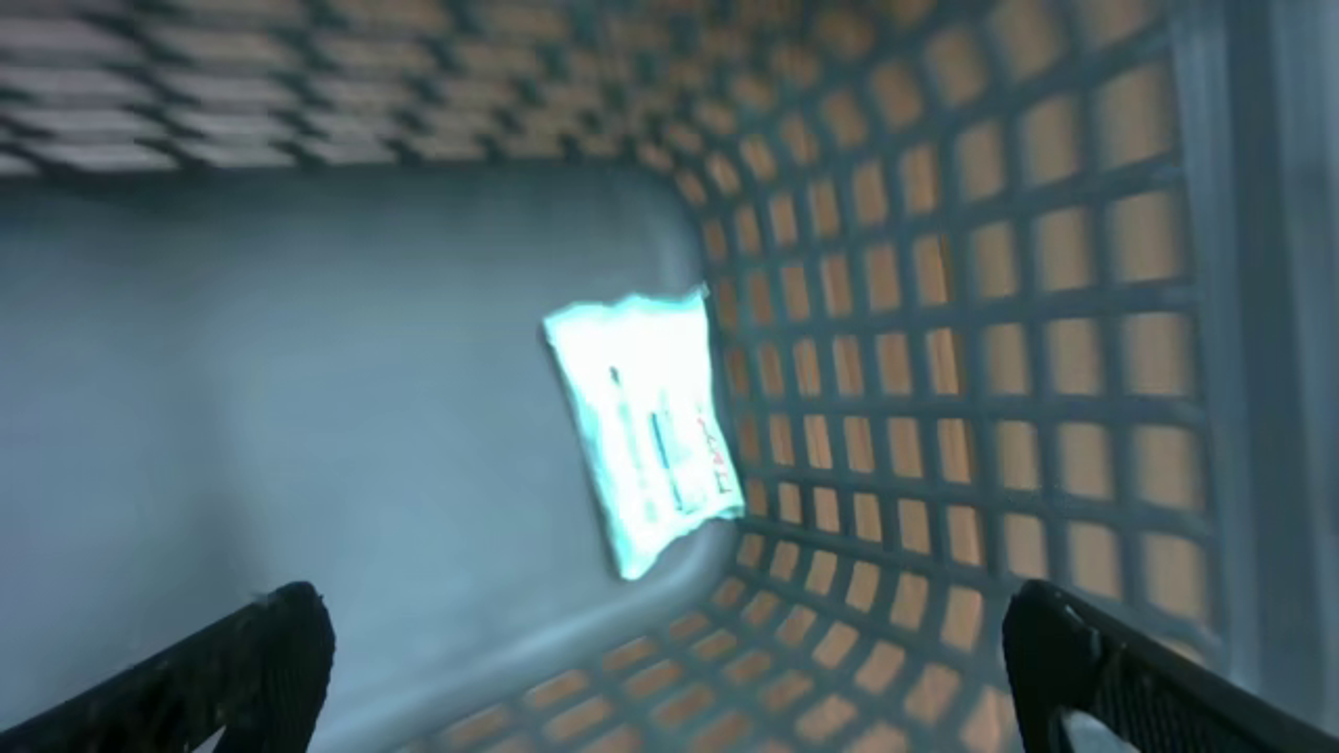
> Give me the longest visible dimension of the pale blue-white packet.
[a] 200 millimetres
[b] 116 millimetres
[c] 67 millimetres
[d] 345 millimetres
b
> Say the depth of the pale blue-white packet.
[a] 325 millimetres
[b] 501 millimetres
a
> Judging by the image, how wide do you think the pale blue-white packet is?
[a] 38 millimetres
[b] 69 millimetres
b
